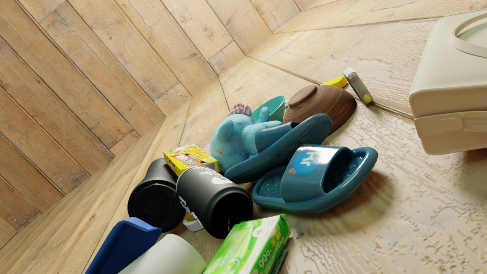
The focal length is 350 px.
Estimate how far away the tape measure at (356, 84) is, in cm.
59.6
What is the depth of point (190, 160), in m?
0.71
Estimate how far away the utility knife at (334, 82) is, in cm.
80.7
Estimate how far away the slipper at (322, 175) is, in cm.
47.2
